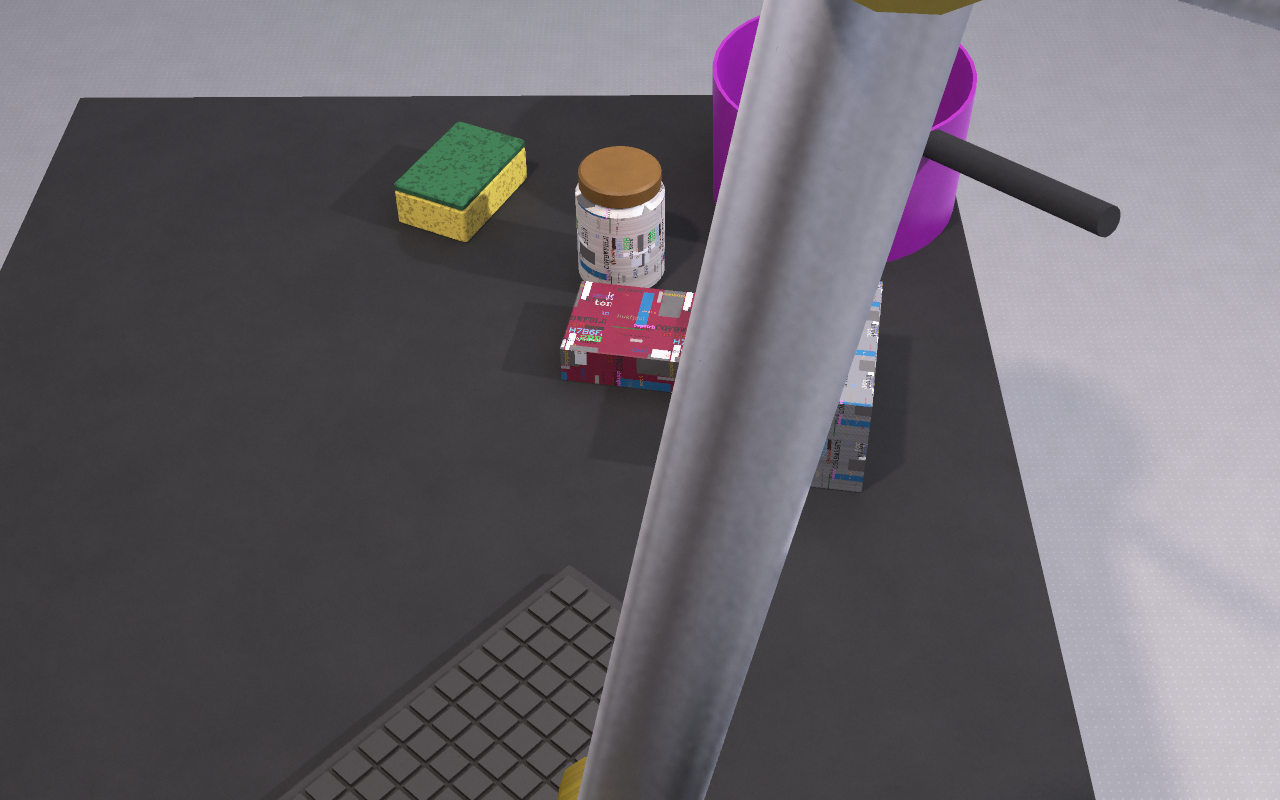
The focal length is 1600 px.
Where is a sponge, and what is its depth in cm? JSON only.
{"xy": [461, 181], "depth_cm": 124.7}
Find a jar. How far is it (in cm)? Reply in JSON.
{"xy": [620, 217], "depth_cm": 114.6}
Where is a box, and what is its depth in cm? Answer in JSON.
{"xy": [625, 336], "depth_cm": 112.4}
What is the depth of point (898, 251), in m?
1.227
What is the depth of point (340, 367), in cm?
114.9
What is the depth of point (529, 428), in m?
1.102
